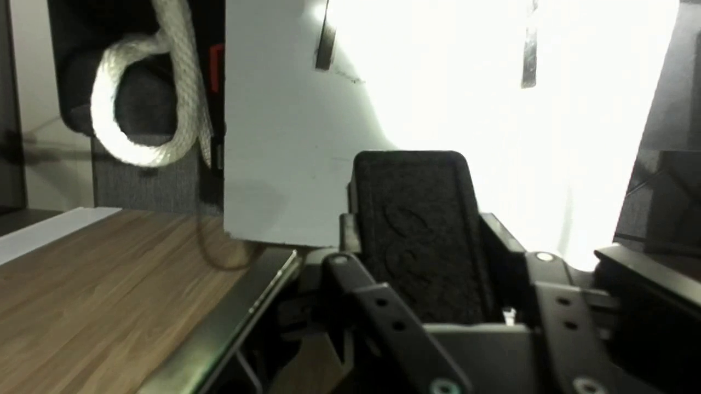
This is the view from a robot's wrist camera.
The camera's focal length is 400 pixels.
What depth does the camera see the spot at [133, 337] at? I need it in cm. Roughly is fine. ~60 cm
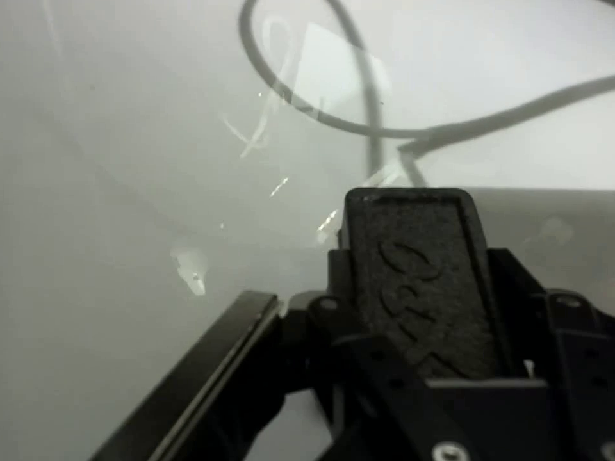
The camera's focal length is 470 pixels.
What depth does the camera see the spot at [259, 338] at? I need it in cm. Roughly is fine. ~11 cm
